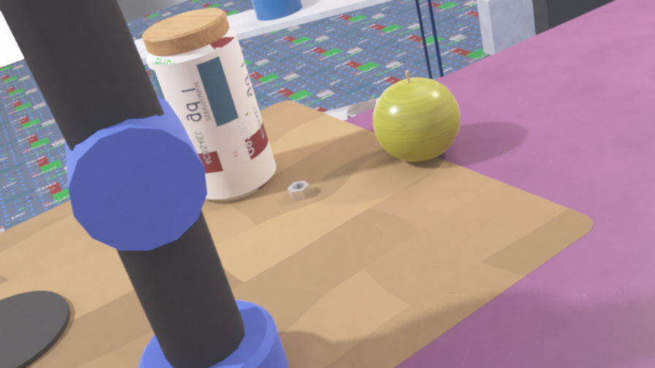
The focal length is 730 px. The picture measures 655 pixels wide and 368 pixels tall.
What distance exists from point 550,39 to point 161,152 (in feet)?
1.843

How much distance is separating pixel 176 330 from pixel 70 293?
0.213 meters

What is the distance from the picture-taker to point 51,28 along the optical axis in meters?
0.298

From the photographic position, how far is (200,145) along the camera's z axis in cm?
59.3

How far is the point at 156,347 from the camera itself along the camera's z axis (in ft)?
1.358

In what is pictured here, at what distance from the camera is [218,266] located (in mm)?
382

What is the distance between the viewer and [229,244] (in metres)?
0.562

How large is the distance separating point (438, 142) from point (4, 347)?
35.0cm

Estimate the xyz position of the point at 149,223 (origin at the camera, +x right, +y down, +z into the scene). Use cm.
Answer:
(-8.1, 1.8, 33.4)

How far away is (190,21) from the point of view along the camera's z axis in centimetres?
57.8

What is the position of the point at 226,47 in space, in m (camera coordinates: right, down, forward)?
(-0.079, -0.107, 0.571)

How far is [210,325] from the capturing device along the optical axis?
37.9 cm

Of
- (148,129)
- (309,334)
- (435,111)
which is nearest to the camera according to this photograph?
(148,129)

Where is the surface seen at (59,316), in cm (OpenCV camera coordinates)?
(-19.2, 9.5, 52.2)

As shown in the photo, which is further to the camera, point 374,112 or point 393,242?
point 374,112

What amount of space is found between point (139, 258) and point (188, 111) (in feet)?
0.799

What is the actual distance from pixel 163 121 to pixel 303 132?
38.2 centimetres

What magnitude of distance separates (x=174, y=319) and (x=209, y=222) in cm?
23.1

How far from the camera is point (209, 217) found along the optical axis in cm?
60.6

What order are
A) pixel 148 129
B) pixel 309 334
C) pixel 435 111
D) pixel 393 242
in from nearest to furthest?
pixel 148 129 < pixel 309 334 < pixel 393 242 < pixel 435 111

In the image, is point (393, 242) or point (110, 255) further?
point (110, 255)

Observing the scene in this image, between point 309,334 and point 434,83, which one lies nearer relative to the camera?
point 309,334

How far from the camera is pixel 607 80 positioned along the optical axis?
0.655m
